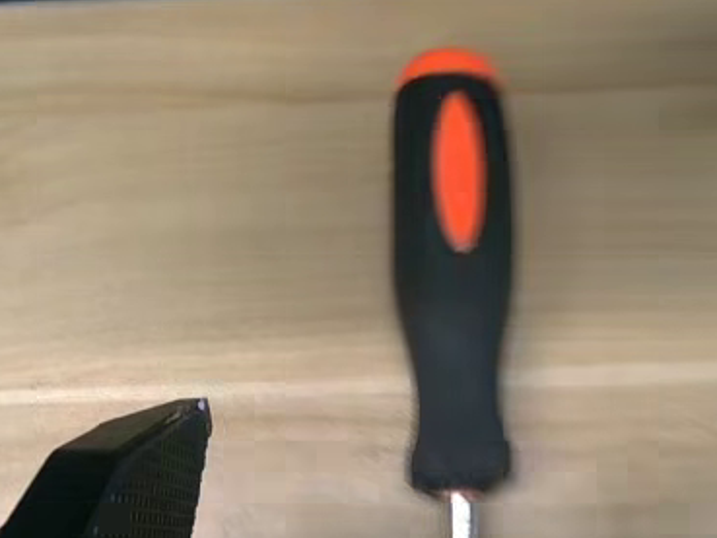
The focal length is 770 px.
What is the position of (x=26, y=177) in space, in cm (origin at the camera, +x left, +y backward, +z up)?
(7.9, -19.1, 2.1)

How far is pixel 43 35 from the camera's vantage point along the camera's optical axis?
0.208 metres

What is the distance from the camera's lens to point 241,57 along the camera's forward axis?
198mm

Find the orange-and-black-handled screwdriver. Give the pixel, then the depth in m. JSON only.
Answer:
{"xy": [451, 331], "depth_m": 0.149}

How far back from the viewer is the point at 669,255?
16.3cm

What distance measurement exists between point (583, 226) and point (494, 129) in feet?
0.096

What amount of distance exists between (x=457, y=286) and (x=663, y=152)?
0.205ft

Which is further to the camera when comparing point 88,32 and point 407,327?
point 88,32

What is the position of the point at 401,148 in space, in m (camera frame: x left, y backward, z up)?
(-0.009, -0.165, 0.025)

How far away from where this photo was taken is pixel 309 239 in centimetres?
17.5

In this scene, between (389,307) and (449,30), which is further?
(449,30)

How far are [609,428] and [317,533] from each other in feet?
0.204

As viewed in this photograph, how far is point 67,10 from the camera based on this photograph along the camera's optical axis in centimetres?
21.0

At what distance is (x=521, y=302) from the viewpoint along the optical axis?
163 millimetres

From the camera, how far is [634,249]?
165mm

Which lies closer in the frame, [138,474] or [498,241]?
[138,474]

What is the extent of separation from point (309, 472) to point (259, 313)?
37 mm

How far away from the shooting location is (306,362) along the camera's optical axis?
6.45 inches
